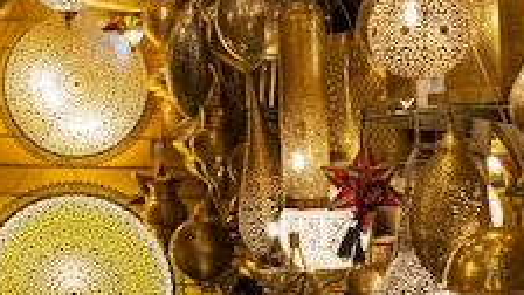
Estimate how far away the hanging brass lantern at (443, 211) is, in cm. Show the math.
Edge pixels: (453, 123), (441, 281)
Real span ≈ 20.5 cm
Apparent span = √((453 - 441)² + (281 - 123)²) = 158 px
Focal length ≈ 1780 px
Distance from the camera = focal length × real span / apparent span = 1780 × 20.5 / 158 = 230.9 cm
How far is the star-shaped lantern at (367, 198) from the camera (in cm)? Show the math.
Edge pixels: (348, 163), (362, 261)
Real span ≈ 20.2 cm
Apparent span = √((362 - 348)² + (261 - 163)²) = 99 px
Distance from the camera = focal length × real span / apparent span = 1780 × 20.2 / 99 = 363.2 cm
